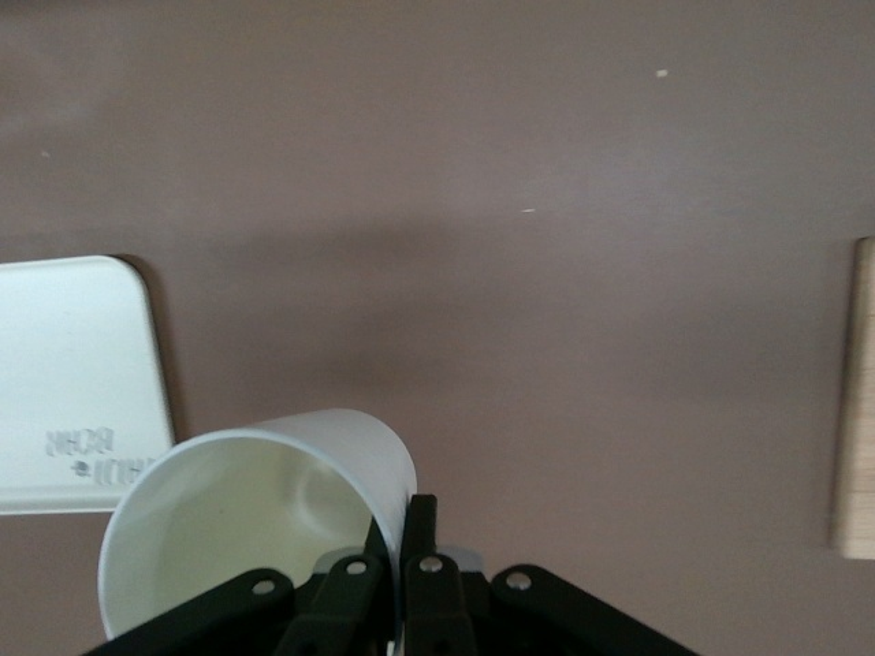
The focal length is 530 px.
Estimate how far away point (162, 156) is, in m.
0.405
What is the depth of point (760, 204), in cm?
36.7
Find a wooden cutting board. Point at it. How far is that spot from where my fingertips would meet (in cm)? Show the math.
Where the fingertips would meet: pixel (405, 522), depth ~ 16.4 cm
Wooden cutting board: pixel (852, 522), depth ~ 39.1 cm
Ahead = object depth - fingertip depth = 39.1 - 16.4 = 22.7 cm
Right of the fingertips ~ 31.8 cm
Down from the fingertips ~ 8.4 cm
Total distance = sqrt(ahead**2 + right**2 + down**2) = sqrt(22.7**2 + 31.8**2 + 8.4**2) = 40.0 cm
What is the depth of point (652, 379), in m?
0.398
